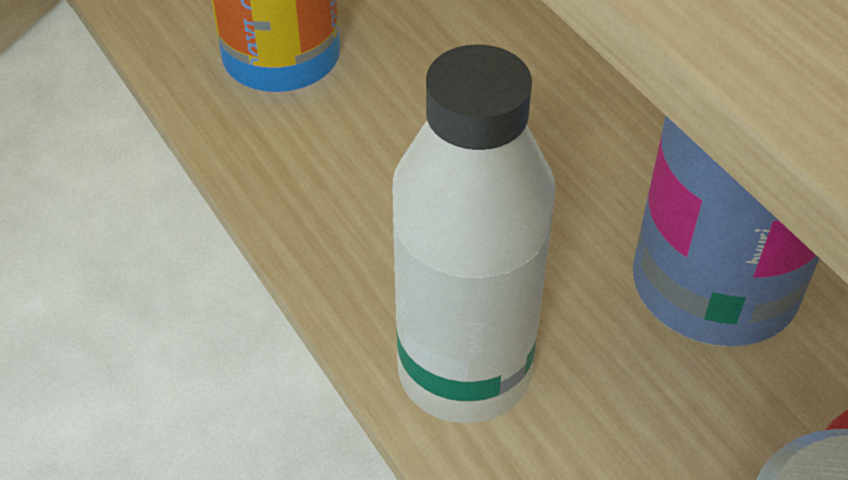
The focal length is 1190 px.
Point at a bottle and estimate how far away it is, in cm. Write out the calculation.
Pixel: (471, 238)
Edge pixels: (394, 233), (549, 233)
Apparent size = 549 - 394 = 155 px
Physical size ≈ 4.8 cm
Distance = focal length · physical size / apparent size = 1190 · 4.8 / 155 = 36.9 cm
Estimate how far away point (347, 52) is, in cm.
56.0
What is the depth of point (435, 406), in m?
0.430
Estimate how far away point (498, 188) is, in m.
0.348
